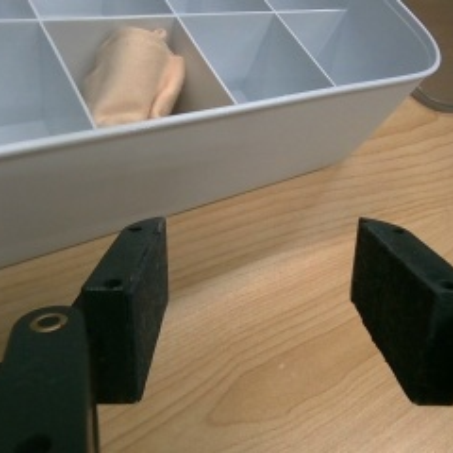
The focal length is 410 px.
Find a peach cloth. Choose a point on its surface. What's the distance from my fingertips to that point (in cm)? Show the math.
Where the fingertips would meet: at (257, 254), depth ≈ 11.4 cm
Peach cloth: at (134, 80), depth ≈ 16.7 cm
Forward = object depth - fingertip depth = 16.7 - 11.4 = 5.3 cm
Right of the fingertips ≈ -4.6 cm
Down from the fingertips ≈ -6.7 cm
Distance = √(forward² + right² + down²) = √(5.3² + (-4.6)² + (-6.7)²) = 9.7 cm
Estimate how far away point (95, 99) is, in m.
0.166
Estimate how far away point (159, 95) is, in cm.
18.2
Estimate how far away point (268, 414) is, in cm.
16.8
